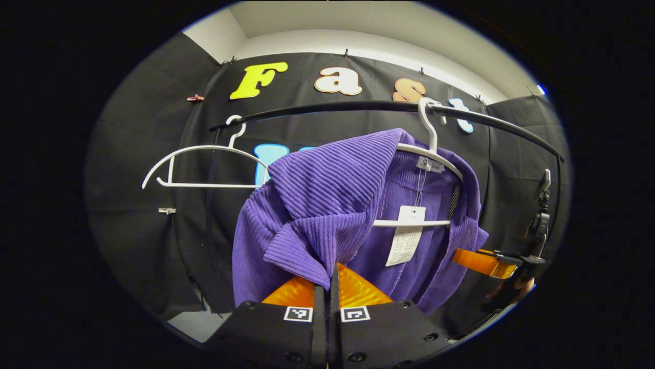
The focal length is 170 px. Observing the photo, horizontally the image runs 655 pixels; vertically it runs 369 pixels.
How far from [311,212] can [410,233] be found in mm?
129

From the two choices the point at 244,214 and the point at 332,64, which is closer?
the point at 244,214

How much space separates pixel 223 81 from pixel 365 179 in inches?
44.30

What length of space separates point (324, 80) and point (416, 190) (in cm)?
76.3

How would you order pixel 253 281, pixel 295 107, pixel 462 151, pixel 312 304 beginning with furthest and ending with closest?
pixel 462 151
pixel 295 107
pixel 253 281
pixel 312 304

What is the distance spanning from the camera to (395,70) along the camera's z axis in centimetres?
65.3

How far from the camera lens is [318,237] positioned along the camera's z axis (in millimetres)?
100

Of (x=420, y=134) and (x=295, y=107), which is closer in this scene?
(x=295, y=107)

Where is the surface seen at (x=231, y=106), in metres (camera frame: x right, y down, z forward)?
(-0.493, -0.460, 0.642)

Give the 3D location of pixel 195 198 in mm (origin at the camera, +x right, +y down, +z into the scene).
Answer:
(-666, 73, 632)

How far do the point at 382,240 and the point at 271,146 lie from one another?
0.59 meters

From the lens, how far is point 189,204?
2.063ft

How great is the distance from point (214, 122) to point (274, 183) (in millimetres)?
845

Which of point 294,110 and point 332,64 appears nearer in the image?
point 294,110

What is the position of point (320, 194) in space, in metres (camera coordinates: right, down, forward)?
(-0.004, 0.007, 0.107)

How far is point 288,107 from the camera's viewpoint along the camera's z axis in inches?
9.48

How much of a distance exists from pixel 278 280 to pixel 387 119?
73.2cm

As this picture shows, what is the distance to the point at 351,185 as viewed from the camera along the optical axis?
10.9 cm

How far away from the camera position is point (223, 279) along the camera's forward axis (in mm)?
633

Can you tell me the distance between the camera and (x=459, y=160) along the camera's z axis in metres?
0.16

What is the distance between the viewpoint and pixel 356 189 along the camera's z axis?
10.9 centimetres

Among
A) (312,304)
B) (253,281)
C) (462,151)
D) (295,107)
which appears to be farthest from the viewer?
(462,151)

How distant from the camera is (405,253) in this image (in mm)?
165
